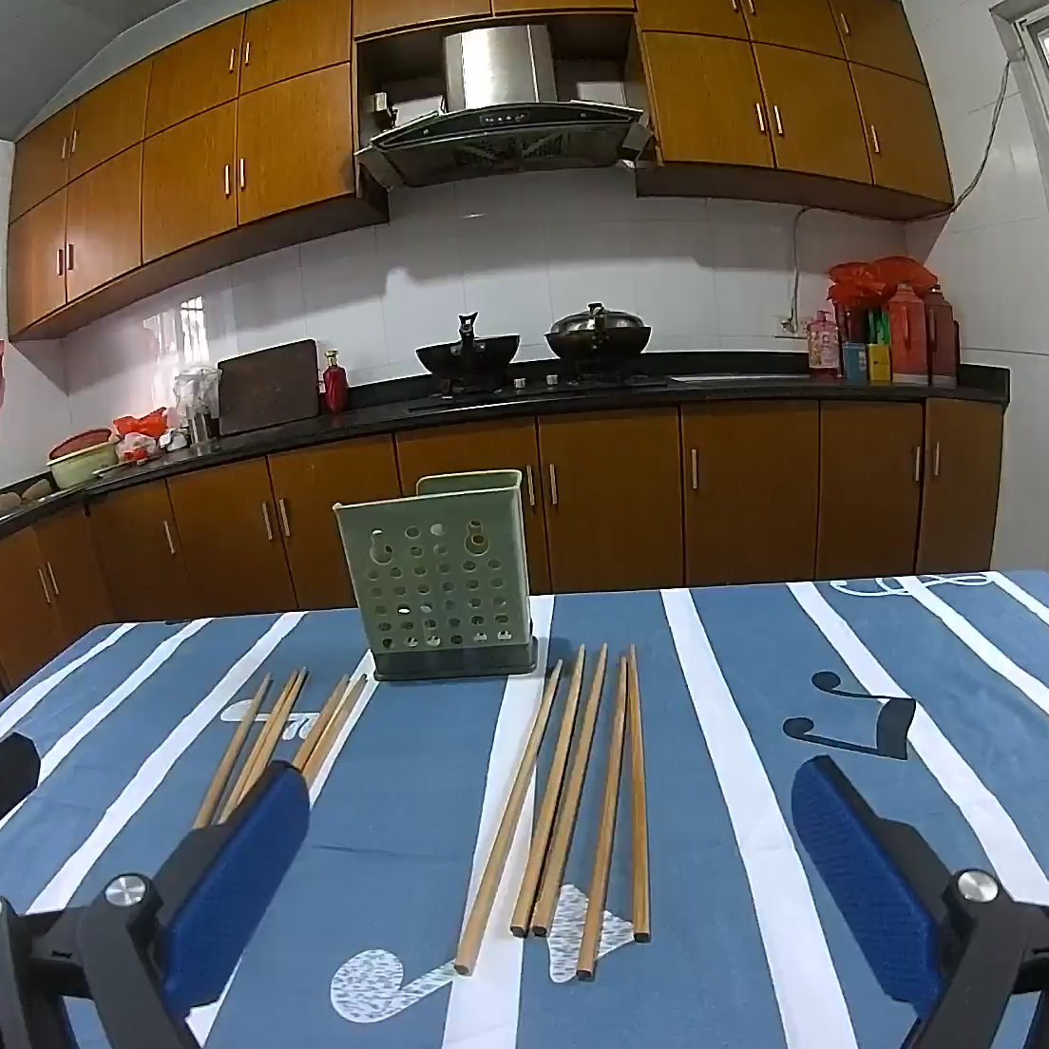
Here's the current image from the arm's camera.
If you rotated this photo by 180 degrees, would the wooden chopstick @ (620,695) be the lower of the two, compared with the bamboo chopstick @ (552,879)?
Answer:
Yes
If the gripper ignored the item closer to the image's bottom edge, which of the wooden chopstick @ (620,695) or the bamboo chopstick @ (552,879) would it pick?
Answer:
The wooden chopstick
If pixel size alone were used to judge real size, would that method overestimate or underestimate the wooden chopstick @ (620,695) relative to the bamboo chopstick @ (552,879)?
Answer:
Underestimate
